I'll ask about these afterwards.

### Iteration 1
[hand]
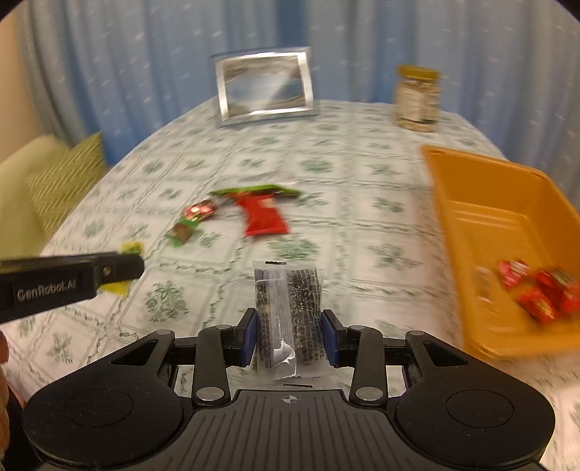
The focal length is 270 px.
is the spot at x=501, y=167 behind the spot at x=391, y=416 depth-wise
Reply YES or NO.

YES


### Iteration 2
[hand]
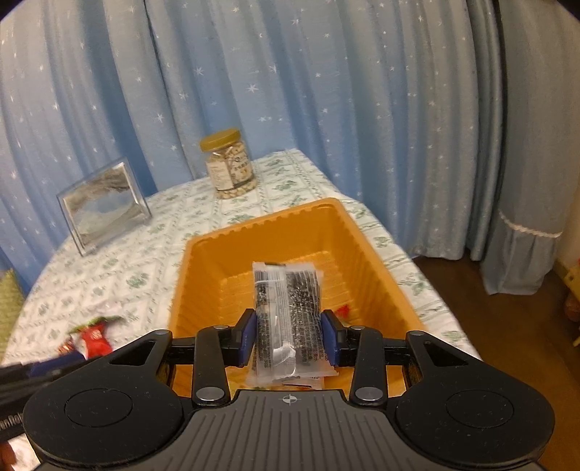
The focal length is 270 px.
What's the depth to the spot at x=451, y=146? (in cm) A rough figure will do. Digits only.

95

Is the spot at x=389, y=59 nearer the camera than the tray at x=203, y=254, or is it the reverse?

tray at x=203, y=254

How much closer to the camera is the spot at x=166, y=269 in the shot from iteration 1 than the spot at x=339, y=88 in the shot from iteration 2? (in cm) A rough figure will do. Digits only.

52

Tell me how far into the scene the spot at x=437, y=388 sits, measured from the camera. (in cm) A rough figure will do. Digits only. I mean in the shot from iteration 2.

5

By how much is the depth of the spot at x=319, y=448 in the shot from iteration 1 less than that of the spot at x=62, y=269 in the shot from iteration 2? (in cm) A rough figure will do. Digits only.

49

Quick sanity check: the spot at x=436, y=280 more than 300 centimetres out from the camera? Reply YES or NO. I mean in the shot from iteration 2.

NO

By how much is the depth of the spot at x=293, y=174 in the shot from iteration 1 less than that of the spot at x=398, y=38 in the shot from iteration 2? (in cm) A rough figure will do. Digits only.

28

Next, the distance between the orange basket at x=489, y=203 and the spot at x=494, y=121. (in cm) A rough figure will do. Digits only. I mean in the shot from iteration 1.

69

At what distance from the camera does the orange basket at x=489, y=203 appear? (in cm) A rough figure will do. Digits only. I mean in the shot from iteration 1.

29

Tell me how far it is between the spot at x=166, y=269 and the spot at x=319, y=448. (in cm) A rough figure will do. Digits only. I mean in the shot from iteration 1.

26

